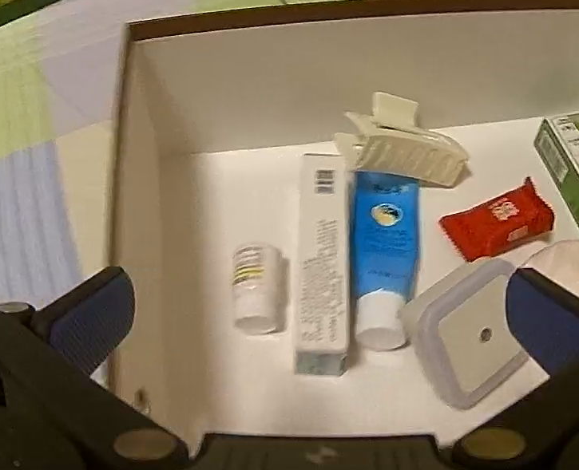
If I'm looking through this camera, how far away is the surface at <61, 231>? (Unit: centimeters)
Estimated at 37 centimeters.
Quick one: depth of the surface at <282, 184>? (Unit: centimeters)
About 39 centimeters from the camera.
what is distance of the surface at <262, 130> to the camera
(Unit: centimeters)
Its depth is about 39 centimeters.
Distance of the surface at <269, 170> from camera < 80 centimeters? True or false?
true
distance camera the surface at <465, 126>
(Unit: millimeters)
Estimated at 419 millimeters.
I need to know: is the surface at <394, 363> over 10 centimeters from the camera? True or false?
true
